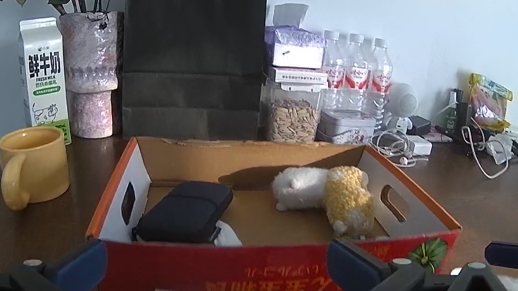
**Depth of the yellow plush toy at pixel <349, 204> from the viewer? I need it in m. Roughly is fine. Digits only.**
0.35

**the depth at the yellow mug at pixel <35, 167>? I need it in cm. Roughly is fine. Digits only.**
38

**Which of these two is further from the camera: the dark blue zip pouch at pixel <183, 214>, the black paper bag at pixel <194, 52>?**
black paper bag

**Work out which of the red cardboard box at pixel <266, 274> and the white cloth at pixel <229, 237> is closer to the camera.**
red cardboard box

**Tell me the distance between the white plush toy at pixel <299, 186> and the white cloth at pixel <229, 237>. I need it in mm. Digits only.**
107

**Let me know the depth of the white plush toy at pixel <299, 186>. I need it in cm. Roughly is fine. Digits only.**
40

